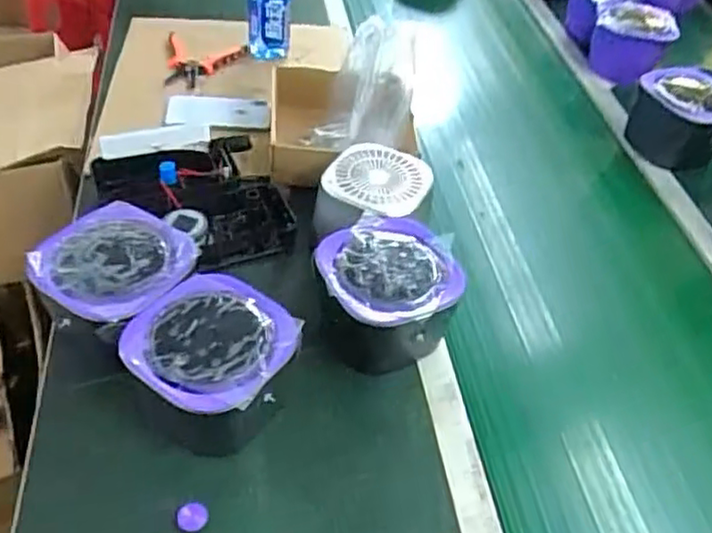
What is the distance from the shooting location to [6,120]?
1.113 m

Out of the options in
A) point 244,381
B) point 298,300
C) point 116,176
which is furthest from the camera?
point 116,176

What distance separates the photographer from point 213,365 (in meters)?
0.610

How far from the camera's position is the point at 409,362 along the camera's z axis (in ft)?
2.524

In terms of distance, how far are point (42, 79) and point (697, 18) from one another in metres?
1.342

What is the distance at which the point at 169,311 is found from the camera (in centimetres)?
65.1

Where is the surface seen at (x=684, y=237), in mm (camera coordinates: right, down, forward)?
(489, -43, 1009)

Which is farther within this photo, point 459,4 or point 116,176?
point 459,4

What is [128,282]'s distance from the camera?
66.8cm

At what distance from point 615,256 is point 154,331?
73.1 centimetres

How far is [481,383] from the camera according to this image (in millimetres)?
1069

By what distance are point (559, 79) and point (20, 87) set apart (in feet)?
3.315

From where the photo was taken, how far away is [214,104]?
1067 millimetres

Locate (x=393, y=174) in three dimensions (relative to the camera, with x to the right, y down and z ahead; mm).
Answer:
(45, -113, 830)

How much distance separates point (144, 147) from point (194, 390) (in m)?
0.405

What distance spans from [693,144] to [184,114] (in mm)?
786

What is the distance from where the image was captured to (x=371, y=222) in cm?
76.9

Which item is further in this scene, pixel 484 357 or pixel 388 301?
pixel 484 357

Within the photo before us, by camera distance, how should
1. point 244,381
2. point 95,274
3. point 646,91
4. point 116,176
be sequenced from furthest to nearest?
point 646,91
point 116,176
point 95,274
point 244,381

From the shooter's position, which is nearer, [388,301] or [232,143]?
[388,301]

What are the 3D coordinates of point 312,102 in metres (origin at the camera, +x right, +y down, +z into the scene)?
(-0.071, -0.270, 1.113)

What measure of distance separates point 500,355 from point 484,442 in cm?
14.1

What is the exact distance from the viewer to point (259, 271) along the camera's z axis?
2.785 feet
